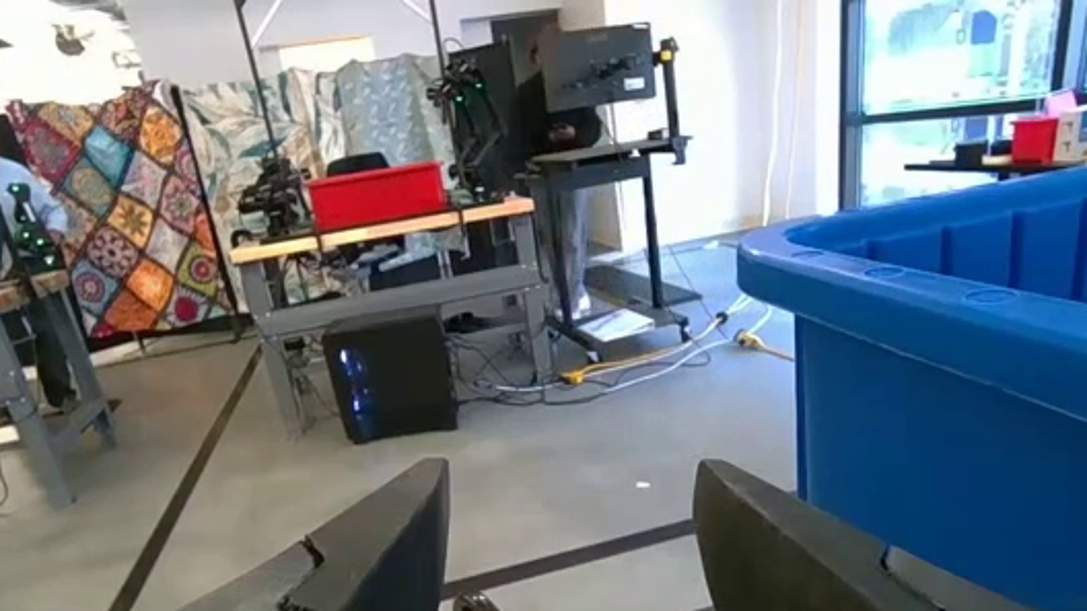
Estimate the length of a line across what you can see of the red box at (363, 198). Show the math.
Real span ~ 53.0 cm
Edges: (313, 207), (442, 185)
Span in the image = sqrt((442 - 313)**2 + (207 - 185)**2) = 131 px
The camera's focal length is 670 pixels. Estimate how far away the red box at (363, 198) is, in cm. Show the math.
Distance = focal length * real span / span in the image = 670 * 53.0 / 131 = 271.1 cm
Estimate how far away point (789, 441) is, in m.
2.264
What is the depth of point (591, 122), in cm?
318.3
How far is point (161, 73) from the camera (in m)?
4.569
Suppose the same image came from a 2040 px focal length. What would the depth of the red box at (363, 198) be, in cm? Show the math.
Distance = focal length * real span / span in the image = 2040 * 53.0 / 131 = 825.3 cm
